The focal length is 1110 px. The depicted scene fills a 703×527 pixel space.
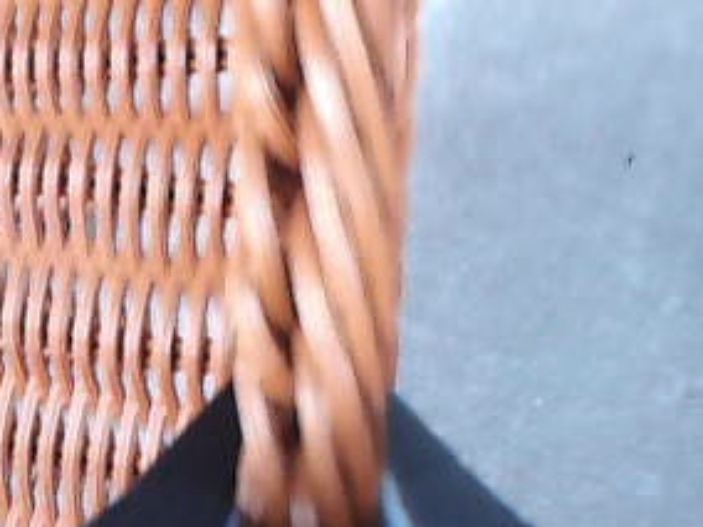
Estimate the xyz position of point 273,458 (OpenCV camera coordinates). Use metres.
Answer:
(-0.007, 0.017, 0.097)

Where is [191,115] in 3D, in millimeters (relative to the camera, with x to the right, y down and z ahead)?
(-27, -25, 188)

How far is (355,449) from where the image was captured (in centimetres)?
9.6

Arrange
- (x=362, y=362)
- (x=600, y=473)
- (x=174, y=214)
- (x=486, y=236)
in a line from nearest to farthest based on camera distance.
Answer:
(x=362, y=362)
(x=174, y=214)
(x=600, y=473)
(x=486, y=236)

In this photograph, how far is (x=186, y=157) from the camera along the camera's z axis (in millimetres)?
188

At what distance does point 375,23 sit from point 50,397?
128 millimetres

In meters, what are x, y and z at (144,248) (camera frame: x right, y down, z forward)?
(-0.036, -0.003, 0.192)

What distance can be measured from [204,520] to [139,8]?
12.5cm

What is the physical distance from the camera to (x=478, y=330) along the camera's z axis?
0.44 meters

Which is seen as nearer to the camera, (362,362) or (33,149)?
(362,362)

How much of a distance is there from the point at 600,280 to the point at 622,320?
0.02 meters

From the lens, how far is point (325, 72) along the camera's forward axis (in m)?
0.09

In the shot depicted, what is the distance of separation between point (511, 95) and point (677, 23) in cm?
8.0

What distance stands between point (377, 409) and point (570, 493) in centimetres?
32.5

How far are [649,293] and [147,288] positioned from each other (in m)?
0.28

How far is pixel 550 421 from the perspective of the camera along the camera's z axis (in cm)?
41.8

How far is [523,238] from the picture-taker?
1.486ft

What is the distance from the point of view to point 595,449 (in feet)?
1.35

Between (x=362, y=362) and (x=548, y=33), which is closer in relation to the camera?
(x=362, y=362)

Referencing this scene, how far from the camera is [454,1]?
513mm

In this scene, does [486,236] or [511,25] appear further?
[511,25]

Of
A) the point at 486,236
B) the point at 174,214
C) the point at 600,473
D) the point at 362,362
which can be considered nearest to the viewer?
the point at 362,362

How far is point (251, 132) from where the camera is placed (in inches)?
3.84
